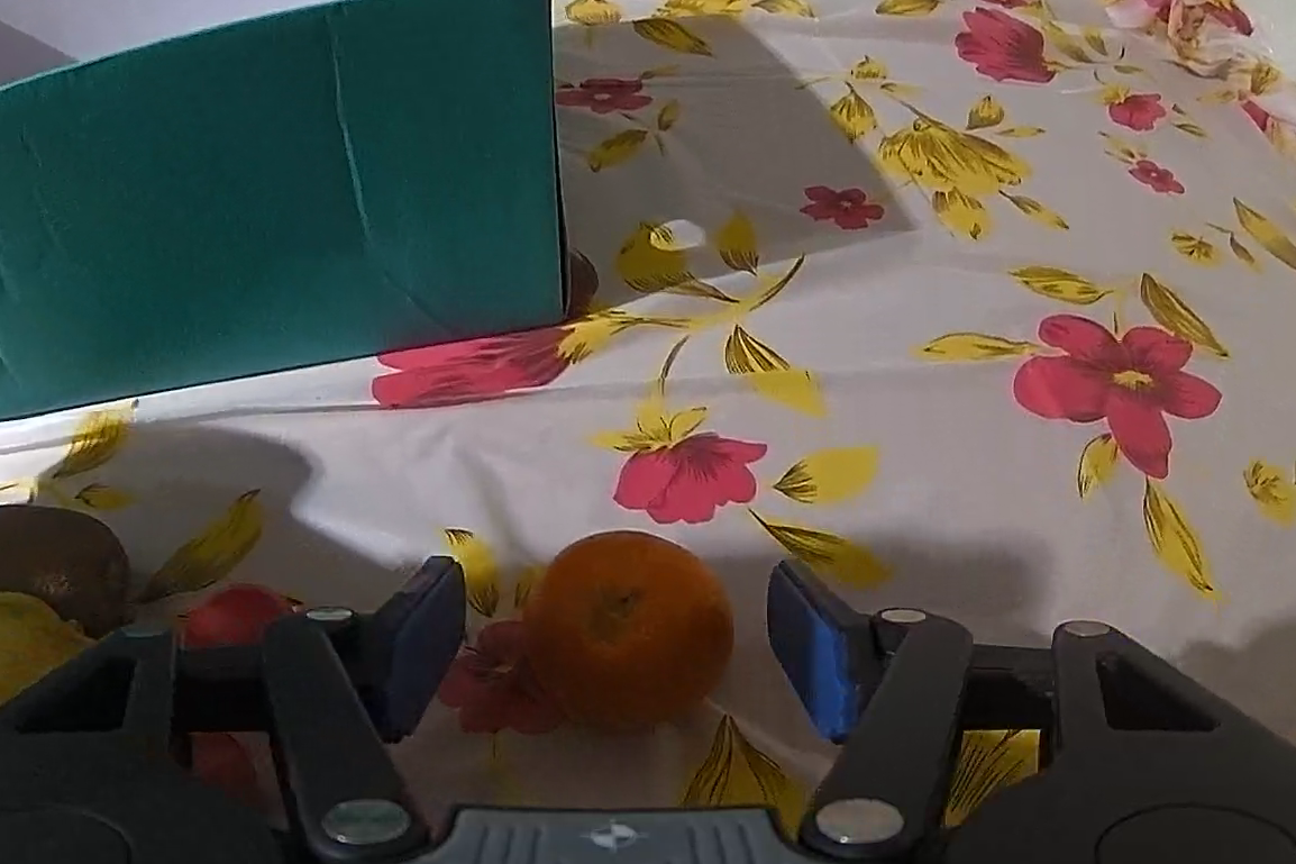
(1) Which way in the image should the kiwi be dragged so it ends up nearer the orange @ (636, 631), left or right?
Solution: Right
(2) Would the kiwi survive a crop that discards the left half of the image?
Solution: No
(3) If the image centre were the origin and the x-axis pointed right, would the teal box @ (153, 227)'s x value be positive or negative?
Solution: Negative
